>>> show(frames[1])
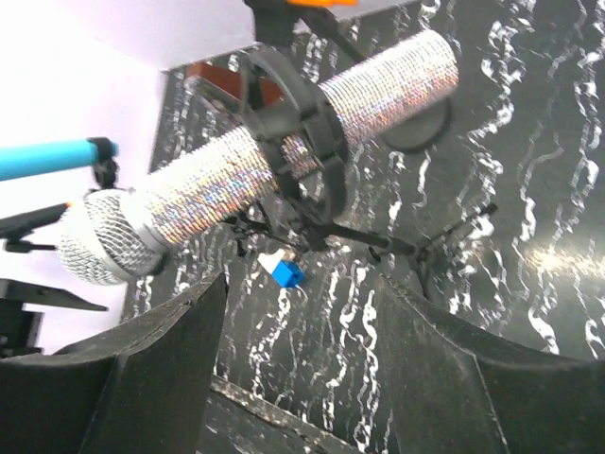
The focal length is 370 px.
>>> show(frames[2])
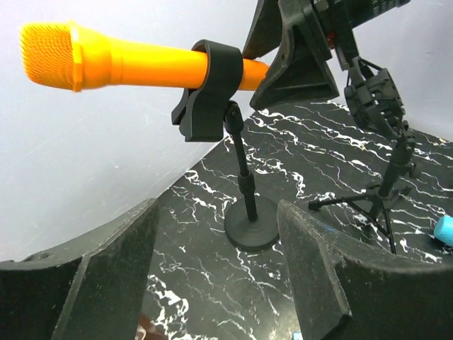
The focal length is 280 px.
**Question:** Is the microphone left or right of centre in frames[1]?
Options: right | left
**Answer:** left

